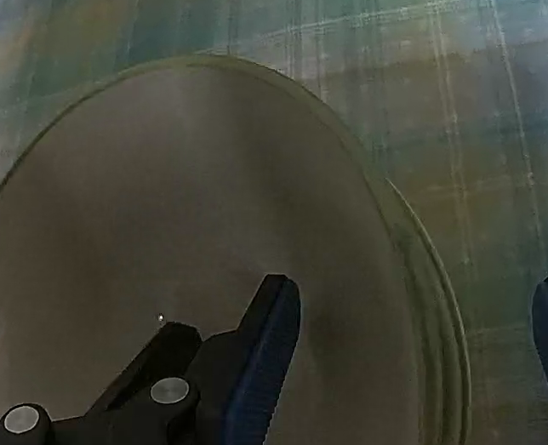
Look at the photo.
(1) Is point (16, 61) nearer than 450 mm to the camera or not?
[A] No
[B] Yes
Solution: [B]
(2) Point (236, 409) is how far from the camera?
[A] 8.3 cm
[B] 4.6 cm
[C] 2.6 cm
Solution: [A]
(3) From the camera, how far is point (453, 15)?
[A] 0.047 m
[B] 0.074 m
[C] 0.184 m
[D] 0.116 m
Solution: [C]
